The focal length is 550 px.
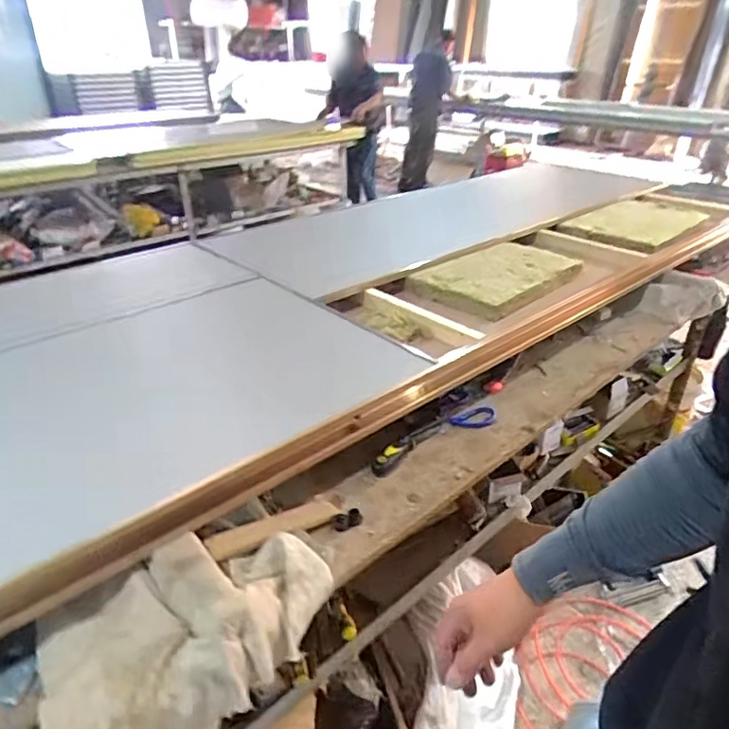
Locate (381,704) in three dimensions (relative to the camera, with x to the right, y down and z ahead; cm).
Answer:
(3.4, 69.7, 113.5)

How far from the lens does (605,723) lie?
16.78 inches

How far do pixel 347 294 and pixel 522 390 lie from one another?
1.459ft

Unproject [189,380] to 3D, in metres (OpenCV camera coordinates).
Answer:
(-0.440, 0.039, 1.397)

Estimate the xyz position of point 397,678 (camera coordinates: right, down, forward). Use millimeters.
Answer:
(70, 668, 1179)

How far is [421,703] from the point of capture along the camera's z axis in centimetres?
116.3

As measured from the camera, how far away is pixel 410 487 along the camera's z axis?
910 millimetres

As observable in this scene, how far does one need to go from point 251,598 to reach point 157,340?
0.767 m

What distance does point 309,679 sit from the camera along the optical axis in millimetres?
953

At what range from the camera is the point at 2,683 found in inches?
24.66

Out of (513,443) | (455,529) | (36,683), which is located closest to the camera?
(36,683)

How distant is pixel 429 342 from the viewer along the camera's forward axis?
3.852 ft

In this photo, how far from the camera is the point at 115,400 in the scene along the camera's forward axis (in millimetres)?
1300

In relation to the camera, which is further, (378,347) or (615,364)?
(378,347)

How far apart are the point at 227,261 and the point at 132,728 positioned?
102.4 centimetres

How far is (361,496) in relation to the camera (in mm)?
892

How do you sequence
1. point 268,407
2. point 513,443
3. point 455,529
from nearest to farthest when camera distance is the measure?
point 513,443 < point 455,529 < point 268,407

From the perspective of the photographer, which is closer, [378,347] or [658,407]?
[378,347]

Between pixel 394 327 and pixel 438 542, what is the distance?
473 mm

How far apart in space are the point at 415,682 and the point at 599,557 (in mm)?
809

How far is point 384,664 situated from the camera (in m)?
1.184

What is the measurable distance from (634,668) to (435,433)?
61.2 centimetres

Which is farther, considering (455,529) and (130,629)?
(455,529)
